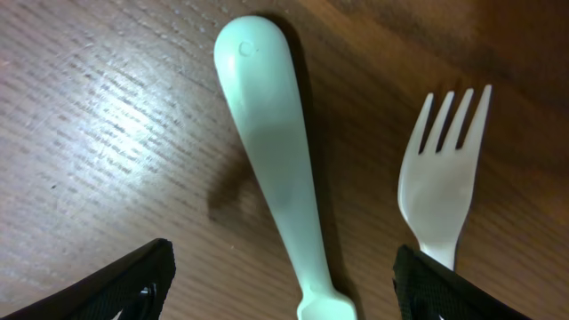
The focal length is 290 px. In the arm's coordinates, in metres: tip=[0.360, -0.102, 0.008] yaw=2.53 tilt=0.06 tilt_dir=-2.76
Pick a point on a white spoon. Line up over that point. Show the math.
White spoon: pixel (253, 60)
Where the gripper would land: (280, 237)
Error right in the picture ≈ -0.008 m
Error up in the picture ≈ 0.063 m
Picture right, in the arm's axes = (cos(yaw), sin(yaw)) = (cos(2.53), sin(2.53)) = (-0.819, 0.574)
Picture up, in the arm's axes = (-sin(yaw), cos(yaw)) = (-0.574, -0.819)
Move = error right × picture right + error up × picture up = -0.008 × (-0.819, 0.574) + 0.063 × (-0.574, -0.819) = (-0.030, -0.056) m
Target = tip + move = (0.360, -0.102) + (-0.030, -0.056) = (0.330, -0.158) m
Length of the move = √((-0.030)² + (-0.056)²) = 0.064 m
Lined up before the move (within 0.02 m)? 0.064 ≥ 0.02, so no
